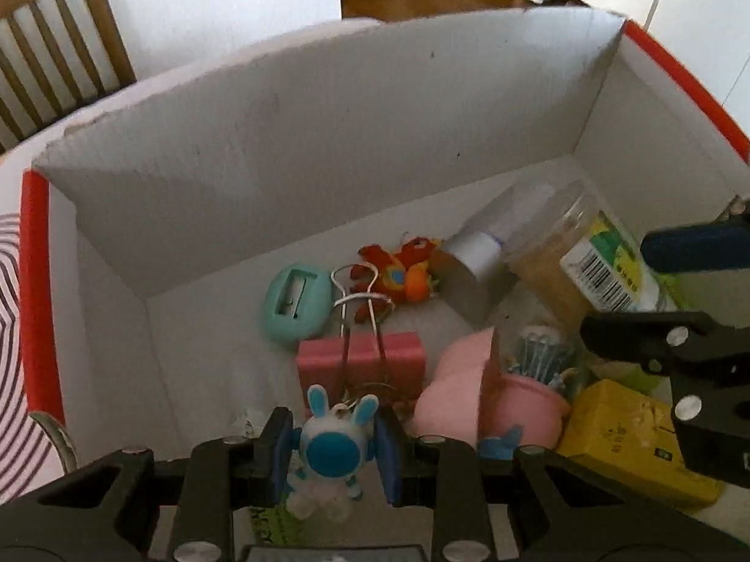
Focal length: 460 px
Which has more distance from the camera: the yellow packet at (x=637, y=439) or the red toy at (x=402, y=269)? red toy
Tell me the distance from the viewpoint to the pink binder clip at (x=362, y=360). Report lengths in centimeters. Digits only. 17.2
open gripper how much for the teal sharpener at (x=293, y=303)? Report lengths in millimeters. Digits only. 31
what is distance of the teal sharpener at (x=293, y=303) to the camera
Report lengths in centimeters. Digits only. 20.0
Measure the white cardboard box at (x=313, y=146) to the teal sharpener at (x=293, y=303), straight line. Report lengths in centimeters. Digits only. 6.8
